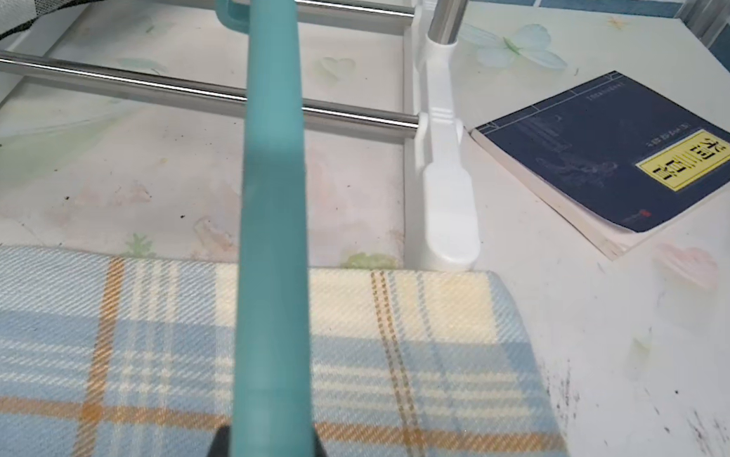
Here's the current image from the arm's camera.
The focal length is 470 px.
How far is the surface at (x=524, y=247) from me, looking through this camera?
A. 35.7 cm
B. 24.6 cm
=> A
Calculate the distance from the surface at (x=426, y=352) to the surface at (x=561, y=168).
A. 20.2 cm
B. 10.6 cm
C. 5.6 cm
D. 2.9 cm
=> A
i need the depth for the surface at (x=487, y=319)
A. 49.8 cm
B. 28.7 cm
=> B
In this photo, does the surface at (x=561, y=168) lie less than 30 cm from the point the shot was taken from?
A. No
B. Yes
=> A
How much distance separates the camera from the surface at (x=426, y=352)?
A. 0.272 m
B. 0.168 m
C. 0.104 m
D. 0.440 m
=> A
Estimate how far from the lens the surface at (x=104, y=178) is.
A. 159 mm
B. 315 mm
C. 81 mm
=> B
